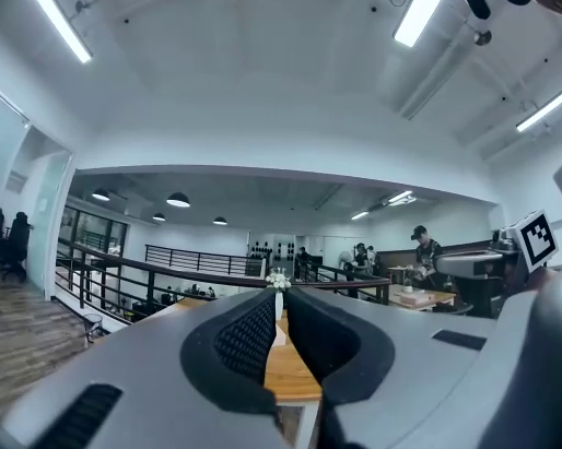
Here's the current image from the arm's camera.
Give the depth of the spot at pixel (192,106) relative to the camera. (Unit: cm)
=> Approximately 175.7 centimetres
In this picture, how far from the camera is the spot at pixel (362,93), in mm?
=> Approximately 1931 millimetres
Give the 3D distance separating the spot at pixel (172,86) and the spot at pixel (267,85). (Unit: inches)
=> Approximately 60.5 inches
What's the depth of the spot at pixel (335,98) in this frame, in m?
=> Approximately 1.874 metres
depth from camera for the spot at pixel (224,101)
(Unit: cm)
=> Approximately 178.4 centimetres
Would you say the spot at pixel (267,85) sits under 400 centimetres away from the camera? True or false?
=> True
